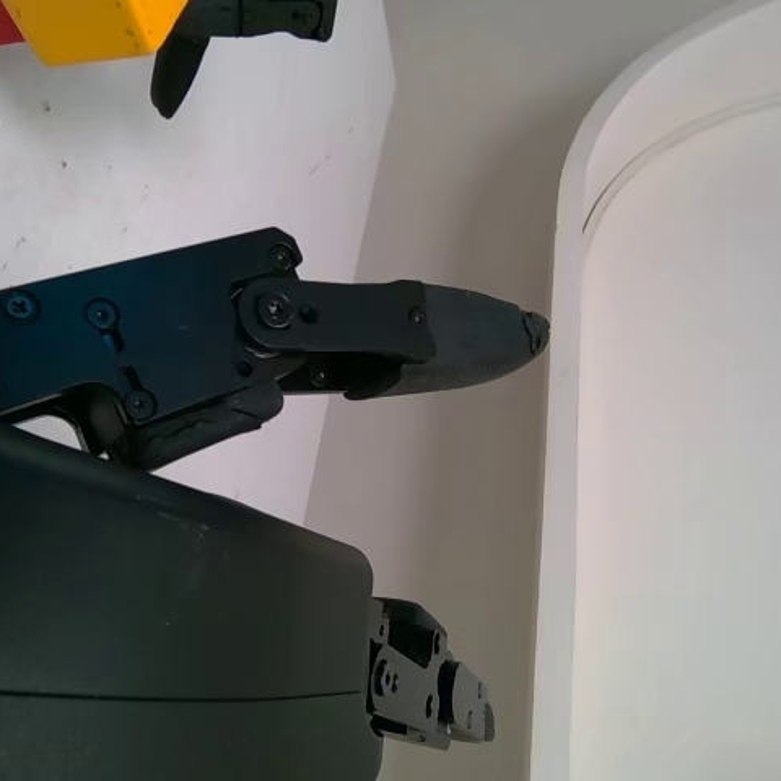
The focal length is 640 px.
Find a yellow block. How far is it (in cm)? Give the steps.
Position in the image: (65, 31)
Endpoints: (23, 32), (168, 32)
Size in the image = 168 - 23 = 145 px
Actual size ≈ 4.6 cm
Depth = focal length · actual size / size in the image = 640 · 4.6 / 145 = 20.3 cm
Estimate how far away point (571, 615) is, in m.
0.577
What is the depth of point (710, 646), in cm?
58.8
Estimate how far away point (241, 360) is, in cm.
8.8
